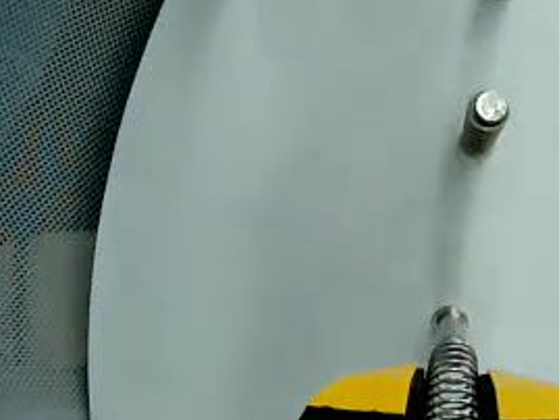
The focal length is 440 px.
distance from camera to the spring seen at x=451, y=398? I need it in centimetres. 9.9
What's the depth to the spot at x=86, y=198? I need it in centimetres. 29.4
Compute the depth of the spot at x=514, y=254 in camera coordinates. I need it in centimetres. 18.4
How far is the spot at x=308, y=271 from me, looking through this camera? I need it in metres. 0.218
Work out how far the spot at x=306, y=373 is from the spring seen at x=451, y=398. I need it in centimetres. 12.6
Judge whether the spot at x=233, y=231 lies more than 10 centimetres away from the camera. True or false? true
